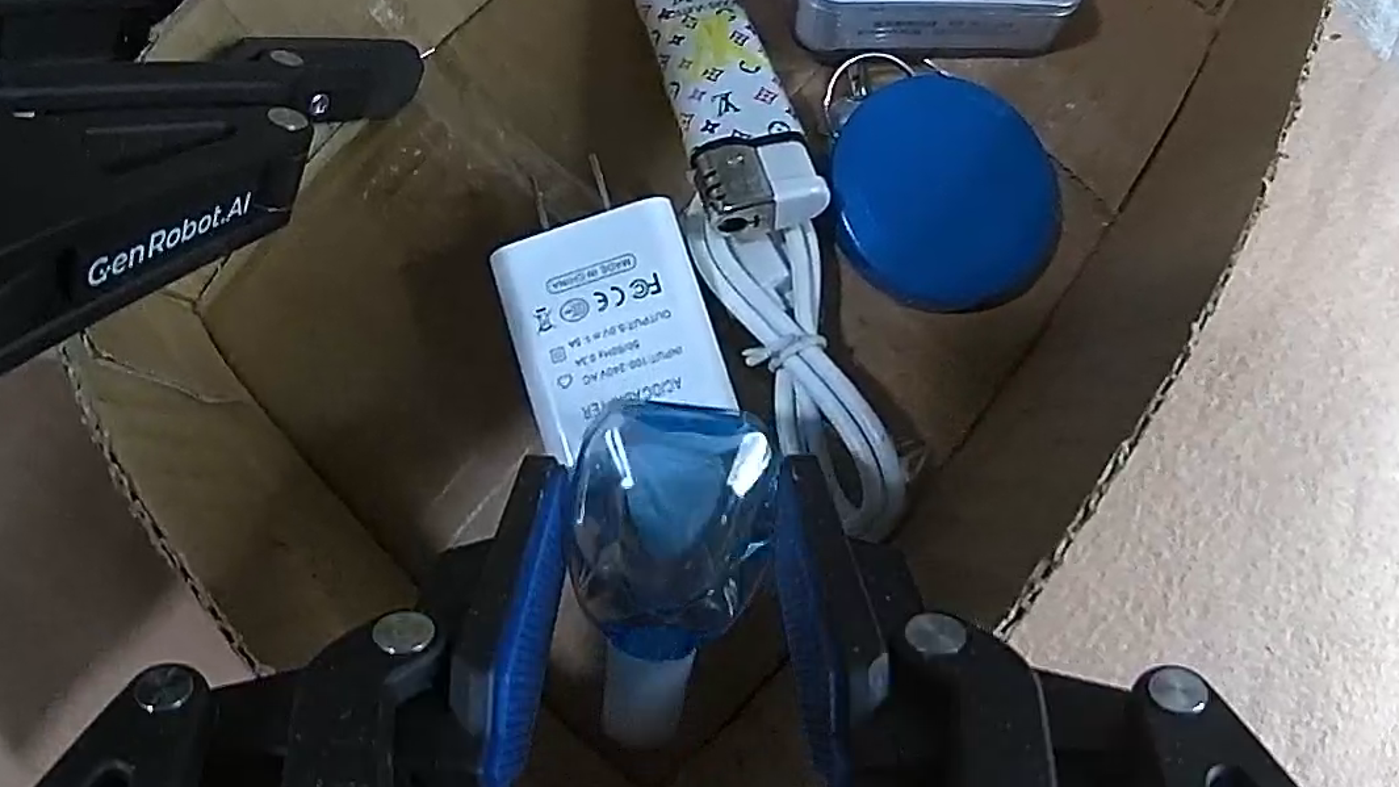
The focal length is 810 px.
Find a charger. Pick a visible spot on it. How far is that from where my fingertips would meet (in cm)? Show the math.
Where the fingertips would meet: pixel (674, 496), depth ≈ 12.9 cm
Charger: pixel (600, 300), depth ≈ 14.3 cm
Ahead = object depth - fingertip depth = 14.3 - 12.9 = 1.4 cm
Right of the fingertips ≈ -1.3 cm
Down from the fingertips ≈ -3.2 cm
Distance = sqrt(ahead^2 + right^2 + down^2) = sqrt(1.4^2 + (-1.3)^2 + (-3.2)^2) = 3.7 cm
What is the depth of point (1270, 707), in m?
0.136
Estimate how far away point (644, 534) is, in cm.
11.0
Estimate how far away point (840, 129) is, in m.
0.166
